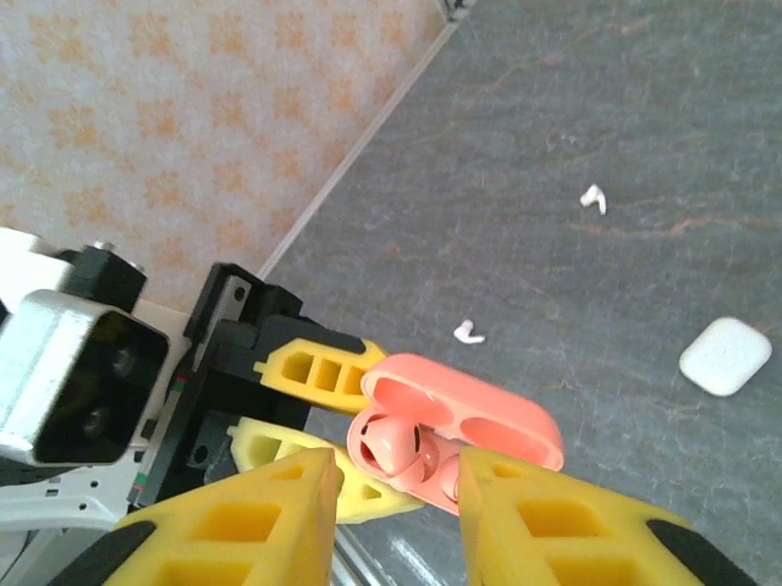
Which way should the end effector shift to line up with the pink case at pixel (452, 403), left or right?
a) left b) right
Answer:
b
